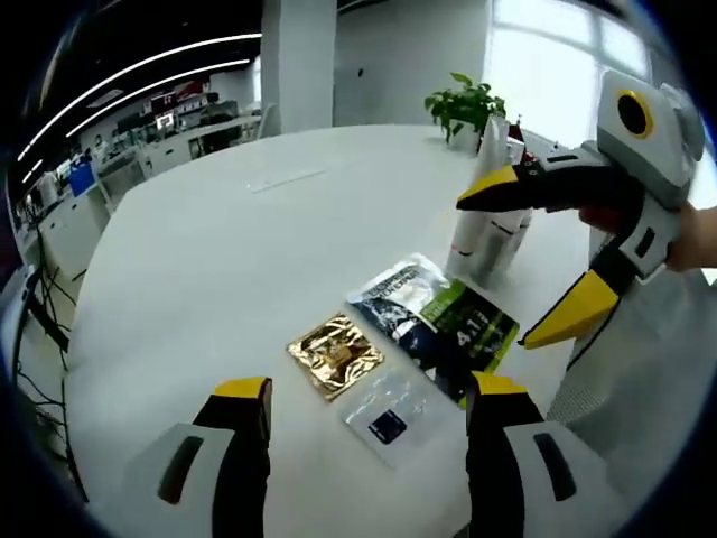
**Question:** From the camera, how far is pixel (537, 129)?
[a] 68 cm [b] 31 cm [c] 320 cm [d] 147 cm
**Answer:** d

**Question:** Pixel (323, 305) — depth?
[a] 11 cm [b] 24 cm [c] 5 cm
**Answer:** b

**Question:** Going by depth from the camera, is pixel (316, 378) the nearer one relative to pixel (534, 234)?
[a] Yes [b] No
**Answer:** a

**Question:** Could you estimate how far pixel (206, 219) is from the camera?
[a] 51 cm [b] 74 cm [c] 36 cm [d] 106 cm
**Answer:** c

